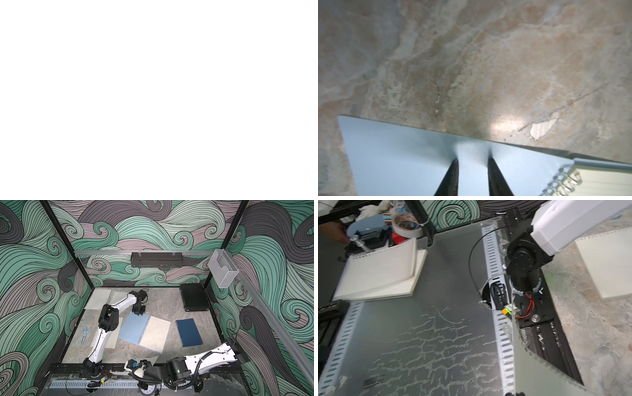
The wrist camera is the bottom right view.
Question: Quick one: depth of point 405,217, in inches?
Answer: 24.2 in

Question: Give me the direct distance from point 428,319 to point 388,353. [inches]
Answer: 3.9 in

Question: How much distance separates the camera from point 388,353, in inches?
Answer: 16.1 in

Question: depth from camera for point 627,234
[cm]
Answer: 38.2 cm

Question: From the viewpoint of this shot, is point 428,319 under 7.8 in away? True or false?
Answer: false

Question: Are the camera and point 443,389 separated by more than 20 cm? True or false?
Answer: true

